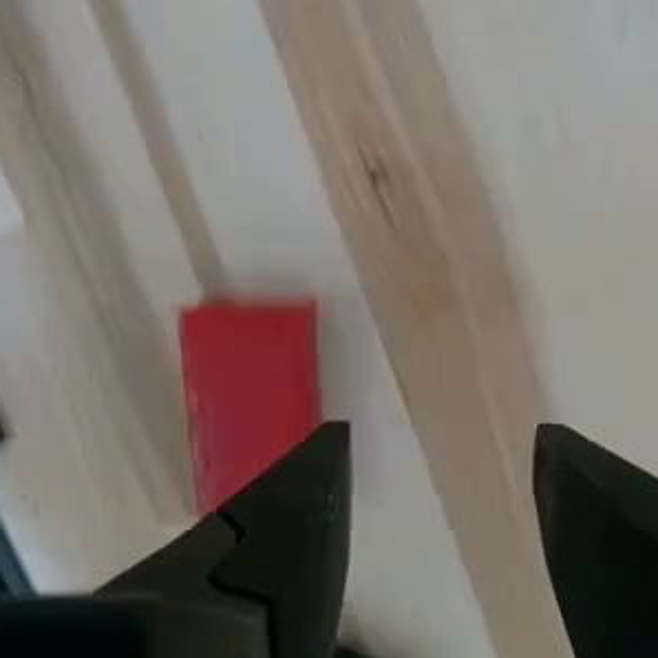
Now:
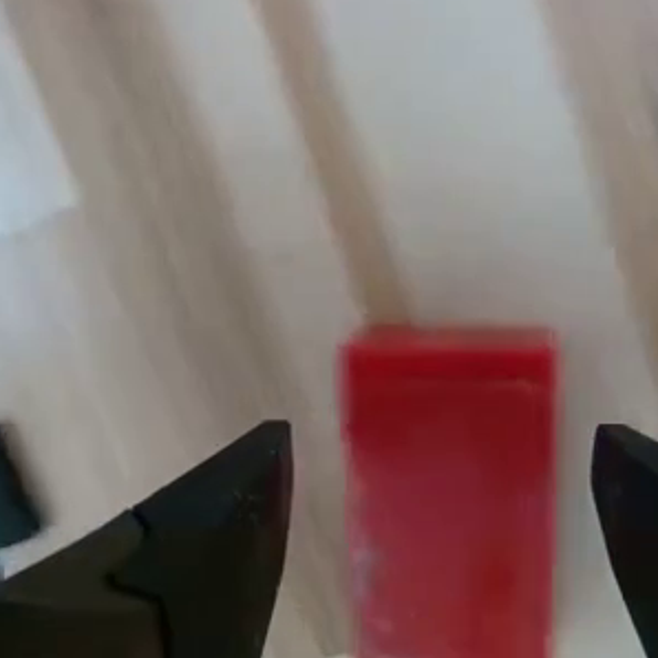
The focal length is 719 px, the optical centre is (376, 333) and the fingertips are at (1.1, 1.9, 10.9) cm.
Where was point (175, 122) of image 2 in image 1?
[82, 175]
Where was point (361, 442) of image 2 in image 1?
[191, 366]
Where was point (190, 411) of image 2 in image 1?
[99, 359]
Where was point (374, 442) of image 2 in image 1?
[198, 366]
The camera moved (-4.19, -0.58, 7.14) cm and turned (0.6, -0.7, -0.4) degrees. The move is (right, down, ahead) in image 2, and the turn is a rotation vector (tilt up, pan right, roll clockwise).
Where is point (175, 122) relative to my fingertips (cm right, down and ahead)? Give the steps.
In image 1: (82, 175)
Lens distortion: small
With the camera's turn undone = (82, 175) rotated by (-0.6, 0.7, 0.4) degrees = (94, 182)
Disparity in x = 94 - 175 = -81 px
Pixels from centre = 94 - 376 = -282 px
Depth = (focal length · move right - pixels from centre · move ahead) / disparity = (719 · (-4.19) - (-282) · 7.14) / (-81) = (-3012.61 - (-2013.48)) / (-81) = -999.13 / (-81) = 12.3 cm
Right of the camera = (x - centre x) · depth / focal length = (175 - 376) · 12.3 / 719 = -3.4 cm
Down from the camera = (y - centre y) · depth / focal length = (122 - 333) · 12.3 / 719 = -3.6 cm
Offset = (right, down, depth) - fingertips = (-3.4, -3.6, 12.3) - (1.1, 1.9, 10.9) = (-4.5, -5.5, 1.4) cm
Between the fingers? no
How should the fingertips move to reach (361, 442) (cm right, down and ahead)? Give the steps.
In image 1: (191, 366)
Lens distortion: small
With the camera's turn undone = (191, 366) rotated by (-0.6, 0.7, 0.4) degrees = (200, 372)
Disparity in x = 200 - 361 = -161 px
Pixels from centre = 200 - 376 = -176 px
Depth = (focal length · move right - pixels from centre · move ahead) / disparity = (719 · (-4.19) - (-176) · 7.14) / (-161) = (-3012.61 - (-1256.64)) / (-161) = -1755.97 / (-161) = 10.9 cm
Right of the camera = (x - centre x) · depth / focal length = (361 - 376) · 10.9 / 719 = -0.2 cm
Down from the camera = (y - centre y) · depth / focal length = (442 - 333) · 10.9 / 719 = 1.7 cm
Offset = (right, down, depth) - fingertips = (-0.2, 1.7, 10.9) - (1.1, 1.9, 10.9) = (-1.3, -0.2, 0.0) cm
Between the fingers? yes
